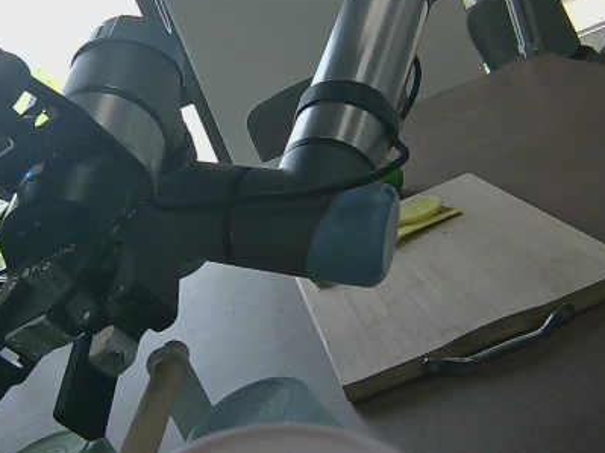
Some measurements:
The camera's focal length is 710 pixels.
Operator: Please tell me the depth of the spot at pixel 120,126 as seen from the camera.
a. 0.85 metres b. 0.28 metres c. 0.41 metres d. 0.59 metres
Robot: c
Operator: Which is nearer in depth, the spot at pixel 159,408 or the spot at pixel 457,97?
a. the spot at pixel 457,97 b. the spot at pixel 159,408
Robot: b
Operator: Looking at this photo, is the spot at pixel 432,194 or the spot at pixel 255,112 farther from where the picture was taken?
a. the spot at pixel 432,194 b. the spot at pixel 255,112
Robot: b
